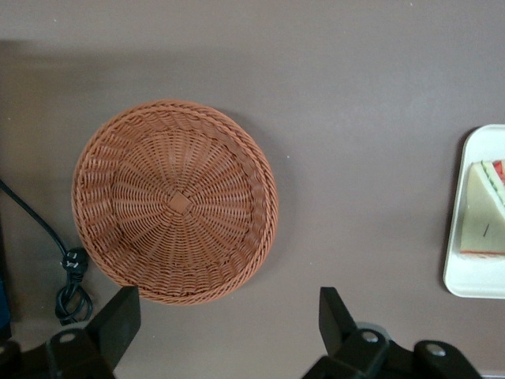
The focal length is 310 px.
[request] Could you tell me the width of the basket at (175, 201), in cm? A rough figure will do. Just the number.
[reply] 29
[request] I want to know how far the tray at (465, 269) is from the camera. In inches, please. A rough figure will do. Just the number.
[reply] 19
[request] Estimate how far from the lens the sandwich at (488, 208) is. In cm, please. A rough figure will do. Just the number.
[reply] 41
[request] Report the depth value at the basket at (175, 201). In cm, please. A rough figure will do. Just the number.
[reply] 46
